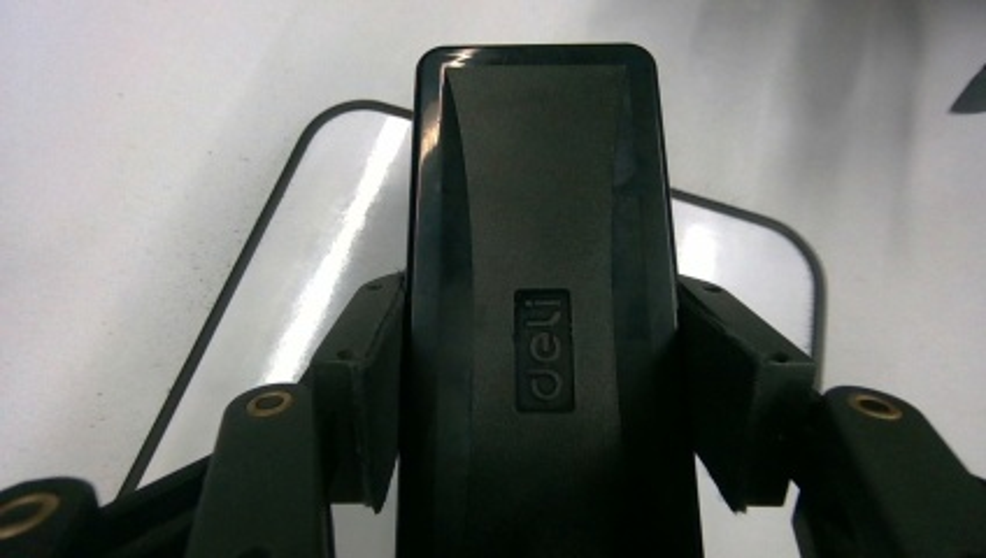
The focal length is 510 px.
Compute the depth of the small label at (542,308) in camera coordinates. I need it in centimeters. 8.0 centimeters.
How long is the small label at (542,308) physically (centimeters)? 1.8 centimeters.
